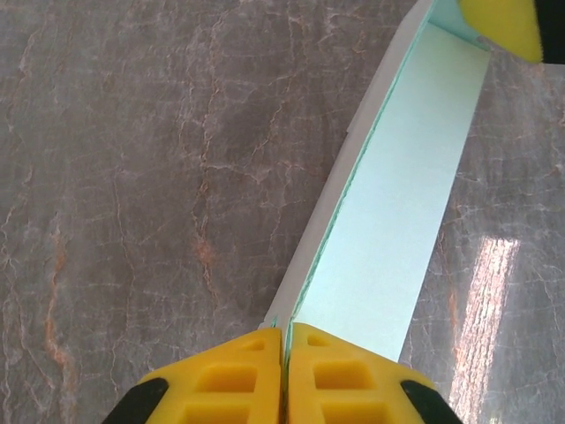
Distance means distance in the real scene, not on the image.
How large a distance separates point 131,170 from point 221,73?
10.1 centimetres

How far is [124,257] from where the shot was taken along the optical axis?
0.237 meters

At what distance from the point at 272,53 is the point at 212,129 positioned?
0.079m

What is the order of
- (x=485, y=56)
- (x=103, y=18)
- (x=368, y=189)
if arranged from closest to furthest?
(x=368, y=189) < (x=485, y=56) < (x=103, y=18)

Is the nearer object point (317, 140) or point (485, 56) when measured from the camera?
point (485, 56)

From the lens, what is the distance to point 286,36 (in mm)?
275

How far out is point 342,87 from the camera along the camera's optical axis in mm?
264

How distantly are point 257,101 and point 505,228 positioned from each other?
199mm

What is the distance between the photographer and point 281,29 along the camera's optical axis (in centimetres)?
27.7

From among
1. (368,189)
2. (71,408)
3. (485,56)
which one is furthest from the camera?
(71,408)

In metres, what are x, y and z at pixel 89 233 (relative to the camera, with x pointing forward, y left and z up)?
(0.241, 0.131, -0.014)

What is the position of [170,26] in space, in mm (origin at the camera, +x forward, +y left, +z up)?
(279, 87, 150)

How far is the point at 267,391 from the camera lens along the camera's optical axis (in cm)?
6.1

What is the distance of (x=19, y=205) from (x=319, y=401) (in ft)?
0.890

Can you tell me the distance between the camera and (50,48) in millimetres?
275

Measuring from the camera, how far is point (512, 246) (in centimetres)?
23.5

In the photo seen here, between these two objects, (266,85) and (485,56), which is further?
(266,85)

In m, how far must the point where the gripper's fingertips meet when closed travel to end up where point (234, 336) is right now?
0.141

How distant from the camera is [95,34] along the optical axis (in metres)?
0.278

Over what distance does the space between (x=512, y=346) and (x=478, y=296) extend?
36 mm

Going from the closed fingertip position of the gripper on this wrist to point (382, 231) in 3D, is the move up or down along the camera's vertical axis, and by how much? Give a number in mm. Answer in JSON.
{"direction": "up", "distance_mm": 27}

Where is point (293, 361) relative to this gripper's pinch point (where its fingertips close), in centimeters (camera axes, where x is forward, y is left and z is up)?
(-2.3, -0.2, 0.5)

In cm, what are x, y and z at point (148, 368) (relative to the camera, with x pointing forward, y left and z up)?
(22.0, 8.3, -10.0)

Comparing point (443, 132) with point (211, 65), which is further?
point (211, 65)

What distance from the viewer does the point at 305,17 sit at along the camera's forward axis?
0.916 feet

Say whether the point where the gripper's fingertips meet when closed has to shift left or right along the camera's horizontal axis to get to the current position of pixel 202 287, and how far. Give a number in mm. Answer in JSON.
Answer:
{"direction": "left", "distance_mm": 52}

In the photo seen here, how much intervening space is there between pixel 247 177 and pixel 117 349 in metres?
0.142
